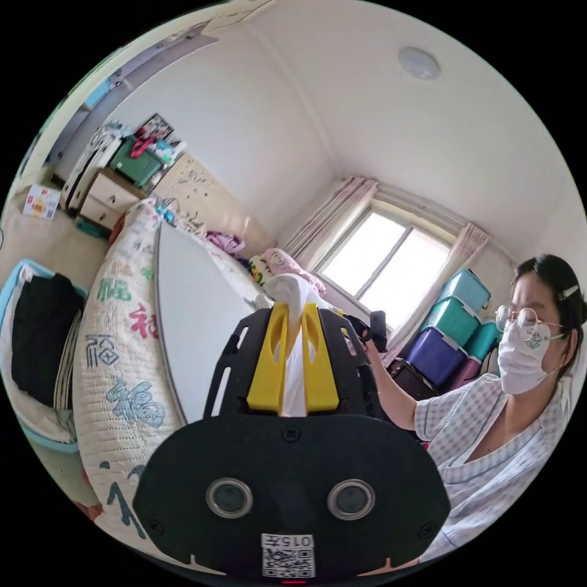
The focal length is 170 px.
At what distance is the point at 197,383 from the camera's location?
0.961ft

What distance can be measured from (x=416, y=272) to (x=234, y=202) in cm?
282.7

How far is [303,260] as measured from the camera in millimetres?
2666

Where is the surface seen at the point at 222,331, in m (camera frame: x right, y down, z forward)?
(-0.246, 0.106, 0.552)

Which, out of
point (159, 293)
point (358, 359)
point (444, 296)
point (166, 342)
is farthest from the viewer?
point (444, 296)

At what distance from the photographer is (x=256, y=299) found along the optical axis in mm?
1144

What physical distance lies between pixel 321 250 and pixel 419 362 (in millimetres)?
2046

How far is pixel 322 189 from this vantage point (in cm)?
304.2

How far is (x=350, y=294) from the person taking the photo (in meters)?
2.41

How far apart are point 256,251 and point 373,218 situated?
7.118ft

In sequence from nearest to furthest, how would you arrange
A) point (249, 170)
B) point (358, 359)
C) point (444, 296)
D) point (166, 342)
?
point (358, 359), point (166, 342), point (444, 296), point (249, 170)

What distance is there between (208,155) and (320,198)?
7.077 ft

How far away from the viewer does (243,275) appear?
176.8cm

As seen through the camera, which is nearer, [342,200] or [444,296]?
[444,296]

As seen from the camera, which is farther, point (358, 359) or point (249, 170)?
point (249, 170)

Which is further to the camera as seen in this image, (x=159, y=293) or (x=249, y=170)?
(x=249, y=170)

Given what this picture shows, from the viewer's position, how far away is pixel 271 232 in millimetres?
2983

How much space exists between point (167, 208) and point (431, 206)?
135.11 inches

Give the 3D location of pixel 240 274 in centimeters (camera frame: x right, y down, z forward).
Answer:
(-55.8, -26.4, 170.2)

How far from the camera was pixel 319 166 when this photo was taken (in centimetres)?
262.9

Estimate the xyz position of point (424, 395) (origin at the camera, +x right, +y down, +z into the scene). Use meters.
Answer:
(1.062, 0.780, 1.032)

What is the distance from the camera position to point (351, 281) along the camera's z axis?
102.12 inches

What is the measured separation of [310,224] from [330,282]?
1067 millimetres
